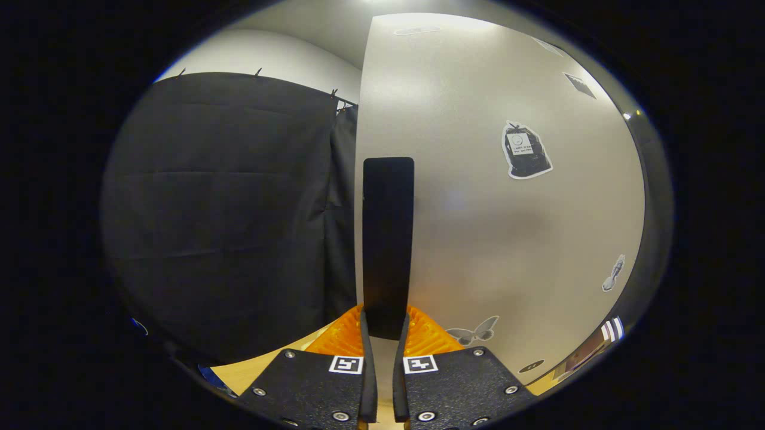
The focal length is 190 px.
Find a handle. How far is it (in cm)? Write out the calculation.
Position in the image: (387, 239)
Opposite edges: (362, 248), (411, 248)
Span in pixels = 411 - 362 = 49 px
Real span ≈ 3.2 cm
Depth = focal length × real span / span in pixels = 190 × 3.2 / 49 = 12.4 cm
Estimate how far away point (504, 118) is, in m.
0.131
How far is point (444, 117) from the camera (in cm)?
14.7
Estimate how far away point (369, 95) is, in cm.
16.4
